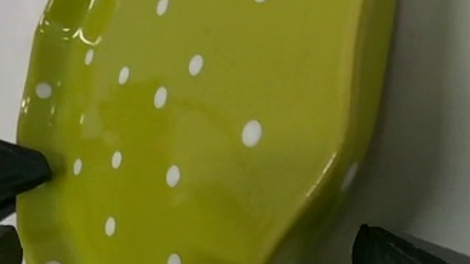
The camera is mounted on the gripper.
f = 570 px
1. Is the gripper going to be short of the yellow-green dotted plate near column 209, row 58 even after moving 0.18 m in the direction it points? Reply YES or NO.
NO
